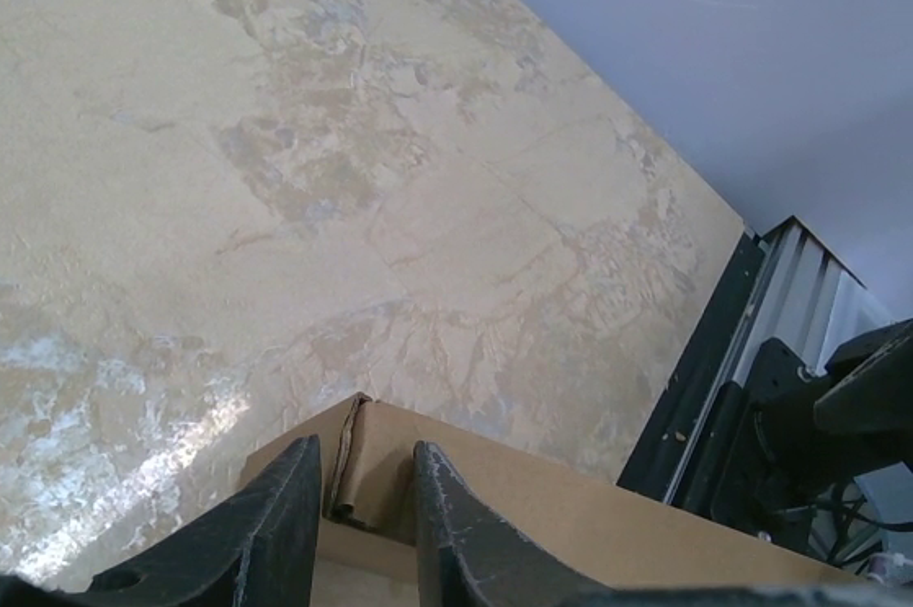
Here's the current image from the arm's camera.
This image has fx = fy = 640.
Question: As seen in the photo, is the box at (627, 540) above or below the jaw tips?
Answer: Below

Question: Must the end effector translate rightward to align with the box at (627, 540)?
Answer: Yep

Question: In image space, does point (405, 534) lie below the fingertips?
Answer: Yep

